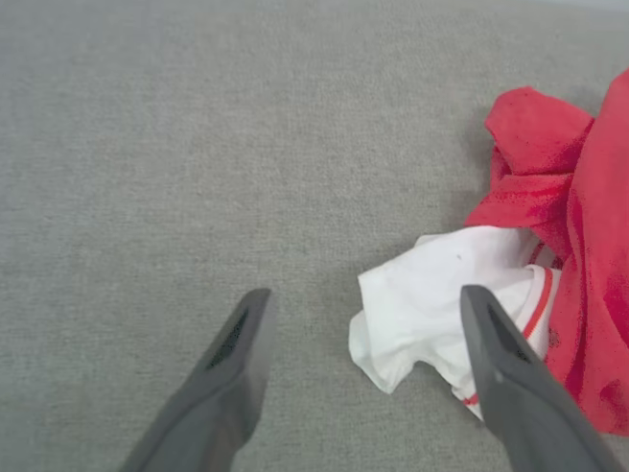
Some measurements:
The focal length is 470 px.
<question>How far off is the surface at [364, 200] from whoever took this picture? (in inches)</question>
<answer>10.6</answer>
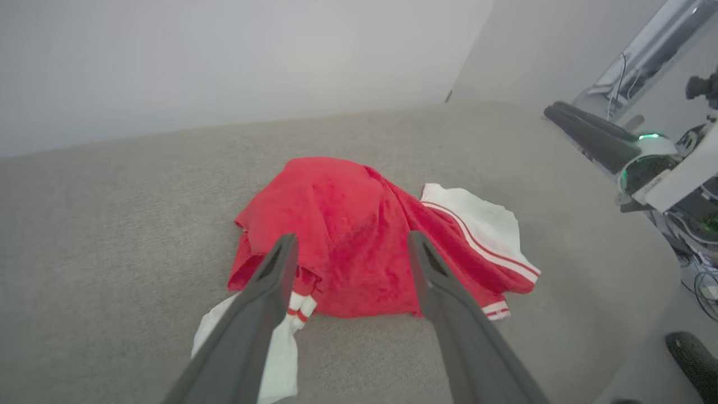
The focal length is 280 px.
<question>How far off is the surface at [254, 185] from whoever took this picture? (in inches)</question>
<answer>12.8</answer>
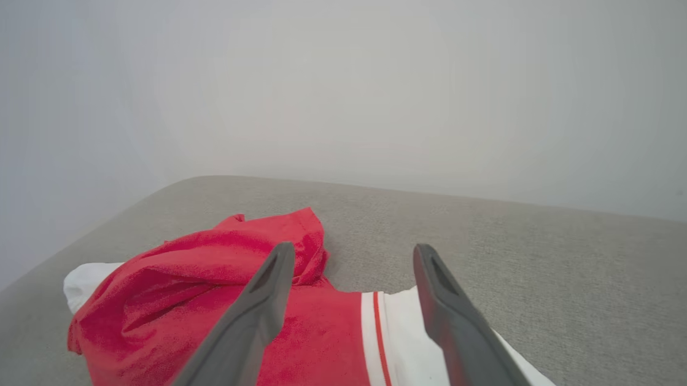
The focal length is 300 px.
<question>How far off is the surface at [59, 91] from whoever took this picture? (in inches)</question>
<answer>29.2</answer>
